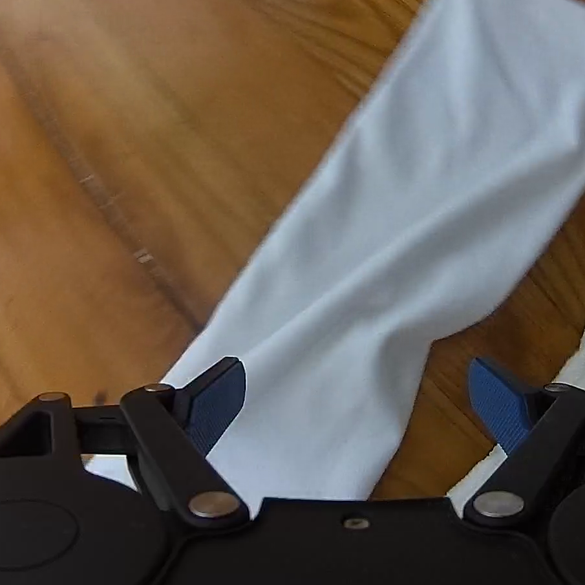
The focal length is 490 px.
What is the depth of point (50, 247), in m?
0.247
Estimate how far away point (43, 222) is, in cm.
24.9
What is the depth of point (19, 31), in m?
0.258
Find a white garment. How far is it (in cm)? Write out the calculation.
Position in the image: (472, 147)
Opposite edges: (312, 177), (499, 303)
Size in pixels = √((499 − 312)² + (303 − 177)²) = 225 px
True size ≈ 10.6 cm
Distance from the camera = focal length × true size ÷ size in pixels = 490 × 10.6 ÷ 225 = 23.1 cm
